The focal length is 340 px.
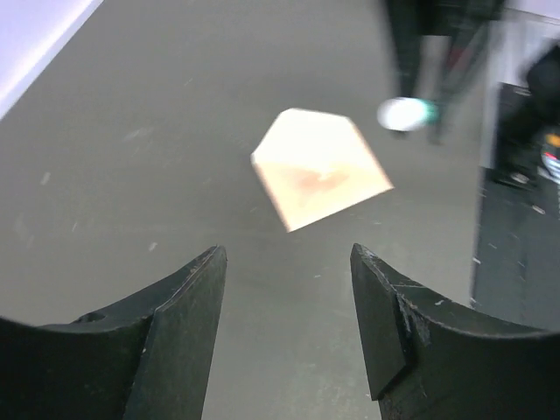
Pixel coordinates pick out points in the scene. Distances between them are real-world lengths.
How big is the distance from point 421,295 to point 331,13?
2.188 feet

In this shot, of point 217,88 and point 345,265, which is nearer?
point 345,265

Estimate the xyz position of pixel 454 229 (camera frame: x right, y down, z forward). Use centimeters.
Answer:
(23.1, 2.6, 46.3)

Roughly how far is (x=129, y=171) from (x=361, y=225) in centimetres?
32.6

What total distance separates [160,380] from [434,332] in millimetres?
64

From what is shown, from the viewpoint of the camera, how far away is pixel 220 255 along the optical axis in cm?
14.1

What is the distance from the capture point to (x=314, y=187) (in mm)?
474

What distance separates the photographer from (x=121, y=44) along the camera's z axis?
56.9cm

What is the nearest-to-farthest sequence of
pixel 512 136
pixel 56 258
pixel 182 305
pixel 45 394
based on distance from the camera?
pixel 45 394
pixel 182 305
pixel 56 258
pixel 512 136

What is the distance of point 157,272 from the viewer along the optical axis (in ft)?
1.367

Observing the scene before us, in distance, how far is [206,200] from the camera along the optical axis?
1.509 ft

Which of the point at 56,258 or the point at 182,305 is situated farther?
the point at 56,258

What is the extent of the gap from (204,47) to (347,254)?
1.374 feet

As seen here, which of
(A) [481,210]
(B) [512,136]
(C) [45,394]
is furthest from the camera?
(B) [512,136]

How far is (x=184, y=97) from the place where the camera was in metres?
0.529

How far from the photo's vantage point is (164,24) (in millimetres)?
593

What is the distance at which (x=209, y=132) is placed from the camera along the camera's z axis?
50.5 cm

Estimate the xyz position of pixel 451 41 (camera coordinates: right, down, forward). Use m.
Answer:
(0.096, -0.097, 0.194)

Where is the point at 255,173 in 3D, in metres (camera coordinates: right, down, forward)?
(-0.040, -0.052, 0.481)

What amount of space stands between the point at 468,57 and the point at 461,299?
324 millimetres

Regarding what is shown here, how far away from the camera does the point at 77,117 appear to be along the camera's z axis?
19.83 inches

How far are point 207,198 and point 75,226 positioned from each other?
17.1cm

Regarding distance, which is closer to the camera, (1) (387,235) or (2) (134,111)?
(1) (387,235)
